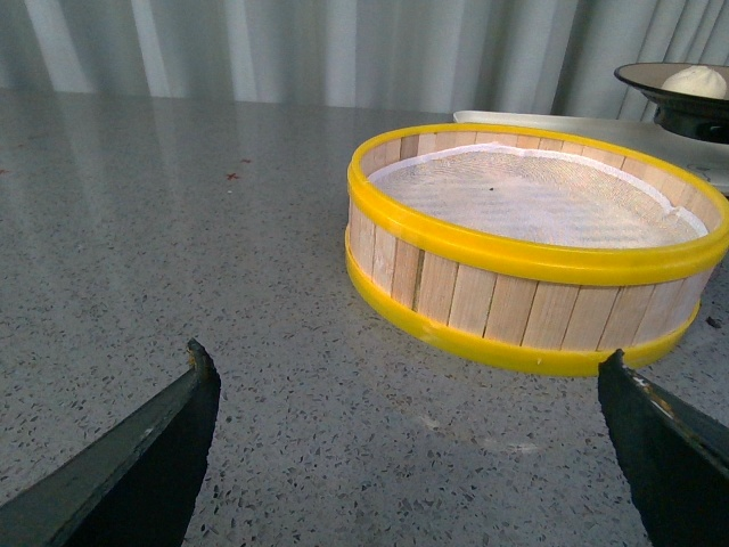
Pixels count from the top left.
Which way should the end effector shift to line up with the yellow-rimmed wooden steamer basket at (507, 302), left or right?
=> Right.
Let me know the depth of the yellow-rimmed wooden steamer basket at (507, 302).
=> 20.1 cm.
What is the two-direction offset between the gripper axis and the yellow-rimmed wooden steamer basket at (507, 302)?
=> Right: 5.5 cm, then down: 4.0 cm.
